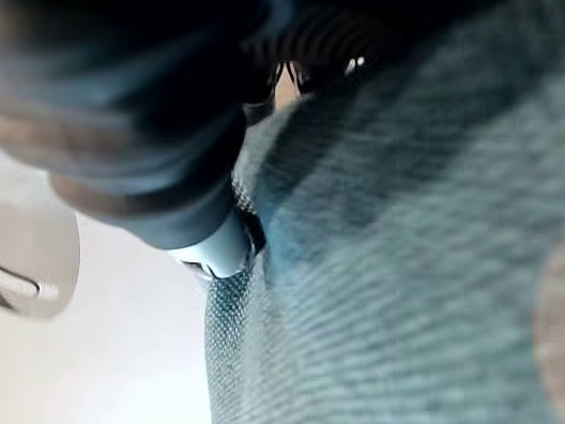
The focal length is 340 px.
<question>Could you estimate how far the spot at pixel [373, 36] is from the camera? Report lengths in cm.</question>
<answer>~8 cm</answer>
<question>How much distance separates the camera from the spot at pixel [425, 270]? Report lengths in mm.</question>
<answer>~68 mm</answer>
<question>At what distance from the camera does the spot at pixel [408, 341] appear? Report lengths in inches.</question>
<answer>~3 in</answer>
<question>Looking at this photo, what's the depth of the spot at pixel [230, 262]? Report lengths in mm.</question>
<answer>~113 mm</answer>
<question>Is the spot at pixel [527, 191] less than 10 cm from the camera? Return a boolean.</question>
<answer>True</answer>
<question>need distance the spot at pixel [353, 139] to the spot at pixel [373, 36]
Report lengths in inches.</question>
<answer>~1 in</answer>
